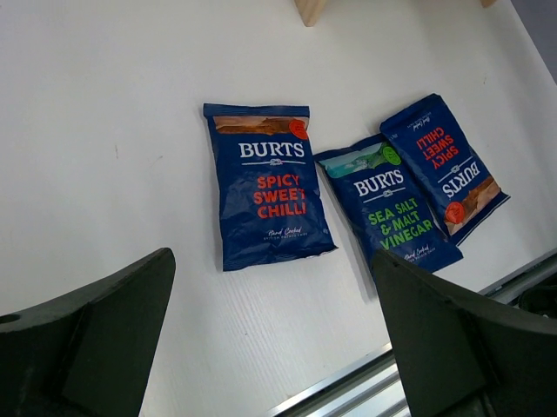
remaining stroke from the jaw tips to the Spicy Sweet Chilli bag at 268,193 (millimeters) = 178
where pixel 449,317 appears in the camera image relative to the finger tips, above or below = below
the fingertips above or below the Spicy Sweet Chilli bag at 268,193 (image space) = below
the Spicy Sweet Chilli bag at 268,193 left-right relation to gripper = left
